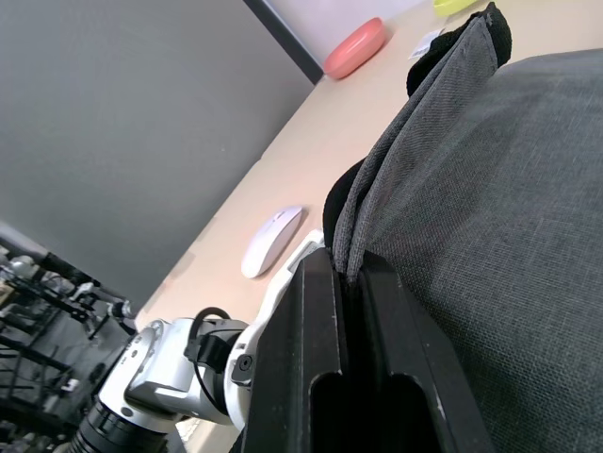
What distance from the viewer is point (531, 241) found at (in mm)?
101

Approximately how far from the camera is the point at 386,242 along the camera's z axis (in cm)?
11.3

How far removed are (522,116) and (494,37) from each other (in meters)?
0.042

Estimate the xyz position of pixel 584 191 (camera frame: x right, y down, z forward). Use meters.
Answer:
(0.083, -0.011, 0.106)

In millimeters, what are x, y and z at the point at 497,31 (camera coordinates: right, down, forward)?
(60, -59, 110)

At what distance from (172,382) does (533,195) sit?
0.224 metres

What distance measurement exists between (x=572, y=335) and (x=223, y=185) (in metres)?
0.752

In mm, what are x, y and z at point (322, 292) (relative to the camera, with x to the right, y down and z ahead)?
(4, 13, 72)

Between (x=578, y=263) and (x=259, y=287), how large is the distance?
0.351 meters

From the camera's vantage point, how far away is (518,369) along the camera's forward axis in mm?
80

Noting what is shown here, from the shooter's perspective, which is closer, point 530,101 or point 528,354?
point 528,354

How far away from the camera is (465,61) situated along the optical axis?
0.335 feet

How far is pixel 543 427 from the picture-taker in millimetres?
73

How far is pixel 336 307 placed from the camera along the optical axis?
0.069m

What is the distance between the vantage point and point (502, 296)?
9.2 cm

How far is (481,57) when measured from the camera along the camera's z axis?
10.6 centimetres

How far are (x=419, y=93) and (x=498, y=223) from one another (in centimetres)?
4.6

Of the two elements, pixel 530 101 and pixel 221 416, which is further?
pixel 221 416

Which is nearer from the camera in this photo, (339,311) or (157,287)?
(339,311)

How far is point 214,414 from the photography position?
22.0 centimetres

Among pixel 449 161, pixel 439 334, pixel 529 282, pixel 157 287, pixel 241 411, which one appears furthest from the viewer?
pixel 157 287

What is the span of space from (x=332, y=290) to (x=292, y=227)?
0.382 m

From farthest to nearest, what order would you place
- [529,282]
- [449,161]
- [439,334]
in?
[449,161] → [529,282] → [439,334]
